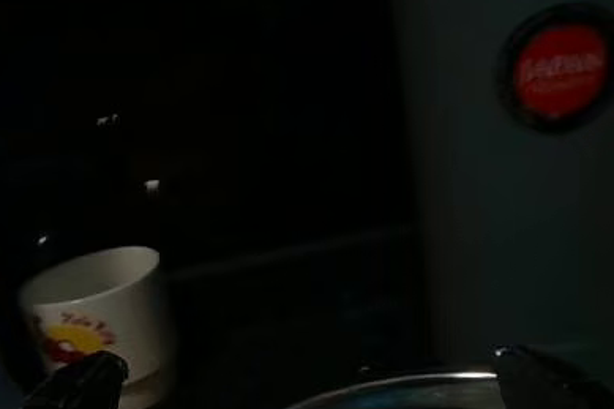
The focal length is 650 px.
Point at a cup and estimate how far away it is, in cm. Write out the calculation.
Location: (100, 300)
Edge pixels: (40, 350), (169, 321)
Size in pixels = sqrt((169 - 40)^2 + (350 - 321)^2) = 132 px
True size ≈ 7.7 cm
Depth = focal length * true size / size in pixels = 650 * 7.7 / 132 = 37.9 cm
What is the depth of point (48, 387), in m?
0.090
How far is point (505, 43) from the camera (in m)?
0.258
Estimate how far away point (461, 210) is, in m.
0.297
